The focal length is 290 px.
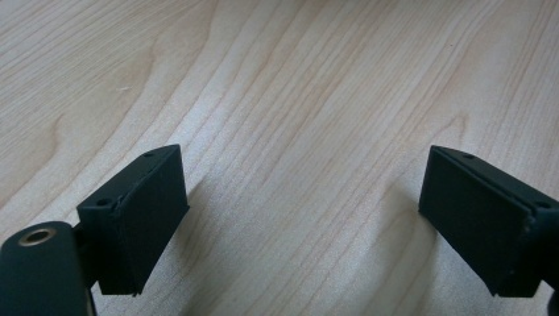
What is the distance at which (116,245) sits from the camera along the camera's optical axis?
60mm

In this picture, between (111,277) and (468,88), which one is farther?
(468,88)

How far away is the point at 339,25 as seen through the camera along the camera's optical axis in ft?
0.458

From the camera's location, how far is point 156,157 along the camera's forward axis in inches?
3.18

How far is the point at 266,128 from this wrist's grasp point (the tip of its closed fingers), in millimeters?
24

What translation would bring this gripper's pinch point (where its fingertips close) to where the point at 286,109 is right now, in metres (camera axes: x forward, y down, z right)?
(0.005, -0.027, -0.007)

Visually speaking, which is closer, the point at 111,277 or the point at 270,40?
the point at 111,277

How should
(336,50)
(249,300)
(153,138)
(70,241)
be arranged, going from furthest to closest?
(336,50), (153,138), (249,300), (70,241)

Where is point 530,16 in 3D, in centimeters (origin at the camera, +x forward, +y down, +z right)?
(14.3, -7.1, 12.6)

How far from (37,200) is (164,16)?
0.100 meters

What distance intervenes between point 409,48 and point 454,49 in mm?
21

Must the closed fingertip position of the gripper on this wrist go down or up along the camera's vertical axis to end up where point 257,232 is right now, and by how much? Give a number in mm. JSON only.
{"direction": "down", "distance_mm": 18}

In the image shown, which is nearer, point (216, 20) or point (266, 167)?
point (266, 167)

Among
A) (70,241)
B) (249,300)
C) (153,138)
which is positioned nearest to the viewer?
(70,241)

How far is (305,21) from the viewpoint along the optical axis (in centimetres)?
14.1

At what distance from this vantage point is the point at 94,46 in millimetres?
133

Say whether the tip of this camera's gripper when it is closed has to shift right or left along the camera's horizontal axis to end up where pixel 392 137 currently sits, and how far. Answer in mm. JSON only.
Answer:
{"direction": "right", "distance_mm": 35}

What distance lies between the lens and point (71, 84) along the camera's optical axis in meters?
0.123

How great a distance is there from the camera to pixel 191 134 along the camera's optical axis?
0.113 meters

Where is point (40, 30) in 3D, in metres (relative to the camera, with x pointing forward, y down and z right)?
(0.138, -0.062, -0.116)

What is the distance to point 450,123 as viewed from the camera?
11.6cm

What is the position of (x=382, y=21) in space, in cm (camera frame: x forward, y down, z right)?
(14.1, -6.8, 5.1)

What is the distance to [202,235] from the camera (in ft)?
0.316

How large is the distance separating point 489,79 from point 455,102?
0.073 feet

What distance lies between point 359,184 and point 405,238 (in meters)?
0.023

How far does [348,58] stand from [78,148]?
0.391 feet

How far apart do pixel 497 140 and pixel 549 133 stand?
0.021 metres
